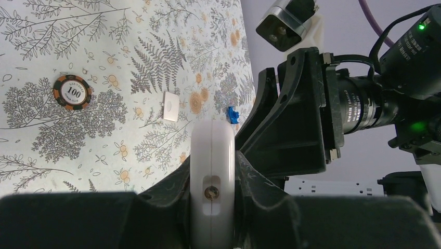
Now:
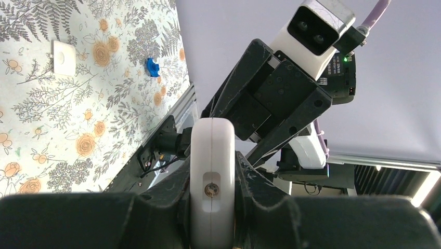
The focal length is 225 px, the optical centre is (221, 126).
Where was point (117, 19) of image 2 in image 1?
[208, 73]
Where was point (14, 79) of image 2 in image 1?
[137, 123]
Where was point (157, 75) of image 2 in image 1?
[236, 123]
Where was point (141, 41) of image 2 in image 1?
[224, 92]
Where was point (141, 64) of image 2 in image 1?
[223, 112]
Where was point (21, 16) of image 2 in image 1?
[148, 73]
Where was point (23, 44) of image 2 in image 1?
[146, 95]
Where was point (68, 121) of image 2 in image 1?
[168, 163]
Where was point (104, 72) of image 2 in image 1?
[196, 119]
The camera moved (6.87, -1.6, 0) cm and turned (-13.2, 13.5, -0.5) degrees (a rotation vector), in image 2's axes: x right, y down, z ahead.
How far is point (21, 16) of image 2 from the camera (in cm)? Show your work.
Same point in image 1: (148, 73)
Lens distortion: small
Corrected for the turn = (148, 73) rotated by (13.2, -13.5, 0.5) degrees = (73, 2)
Parallax in x = 73 - 21 = 52 px
Pixels from centre = 73 - 221 = -148 px
Depth = (focal length * move right - pixels from centre * move ahead) / parallax = (225 * 6.87 - (-148) * 0) / 52 = (1545.75 - 0) / 52 = 1545.75 / 52 = 29.7 cm
